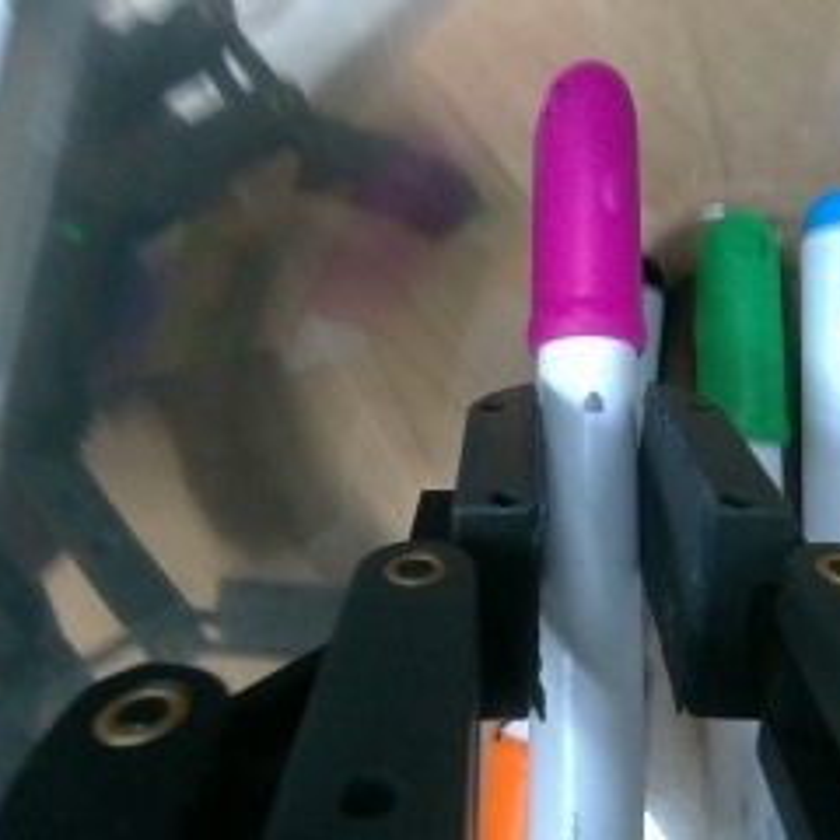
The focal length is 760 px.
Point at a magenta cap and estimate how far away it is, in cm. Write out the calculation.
Location: (582, 236)
Edge pixels: (532, 208), (637, 205)
Size in the image = sqrt((637 - 532)^2 + (208 - 205)^2) = 105 px
Actual size ≈ 1.7 cm
Depth = focal length * actual size / size in the image = 760 * 1.7 / 105 = 12.3 cm
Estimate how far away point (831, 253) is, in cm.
14.4
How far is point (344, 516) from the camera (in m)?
0.194
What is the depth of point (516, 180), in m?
0.190
